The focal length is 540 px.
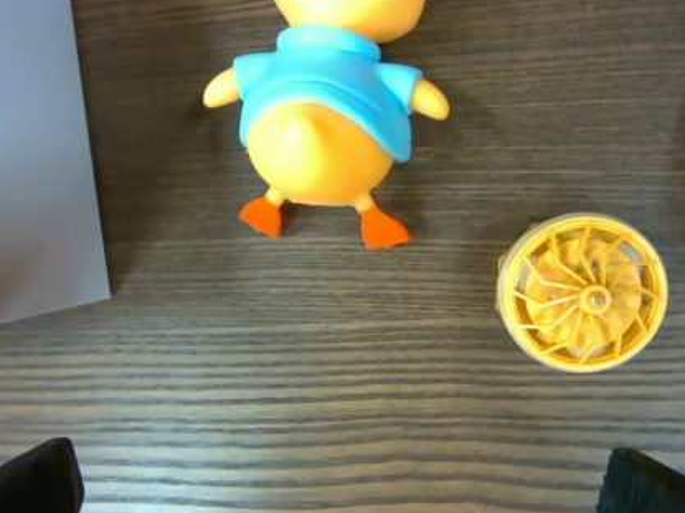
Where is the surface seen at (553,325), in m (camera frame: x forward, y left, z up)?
(0.166, -0.066, -0.022)

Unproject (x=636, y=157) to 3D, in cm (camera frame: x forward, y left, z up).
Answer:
(18.3, -10.1, 3.4)

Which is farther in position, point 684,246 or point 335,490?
point 335,490

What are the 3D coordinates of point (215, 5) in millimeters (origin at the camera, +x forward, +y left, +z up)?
(204, 48, 94)

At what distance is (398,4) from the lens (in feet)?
0.550

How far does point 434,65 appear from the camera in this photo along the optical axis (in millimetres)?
192

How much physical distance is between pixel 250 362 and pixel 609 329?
0.129 m

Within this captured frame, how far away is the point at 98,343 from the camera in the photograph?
0.219 m

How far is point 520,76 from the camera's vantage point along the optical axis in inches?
7.39

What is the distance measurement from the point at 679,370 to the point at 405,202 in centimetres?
11.4

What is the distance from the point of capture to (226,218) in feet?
0.681

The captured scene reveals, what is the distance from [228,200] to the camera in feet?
0.679

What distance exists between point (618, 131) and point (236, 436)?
18.1cm

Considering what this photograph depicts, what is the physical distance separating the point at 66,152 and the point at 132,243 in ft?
0.134

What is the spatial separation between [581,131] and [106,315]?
19.4 centimetres

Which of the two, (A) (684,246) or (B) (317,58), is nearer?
(B) (317,58)

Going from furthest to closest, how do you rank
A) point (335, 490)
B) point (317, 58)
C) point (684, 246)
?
1. point (335, 490)
2. point (684, 246)
3. point (317, 58)

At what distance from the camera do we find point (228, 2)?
0.203 m

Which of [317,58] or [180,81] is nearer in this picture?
[317,58]

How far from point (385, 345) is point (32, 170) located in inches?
5.42

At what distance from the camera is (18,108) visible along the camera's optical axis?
17.9 cm

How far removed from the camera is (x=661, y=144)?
181 millimetres

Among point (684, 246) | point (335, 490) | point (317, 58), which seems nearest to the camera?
point (317, 58)
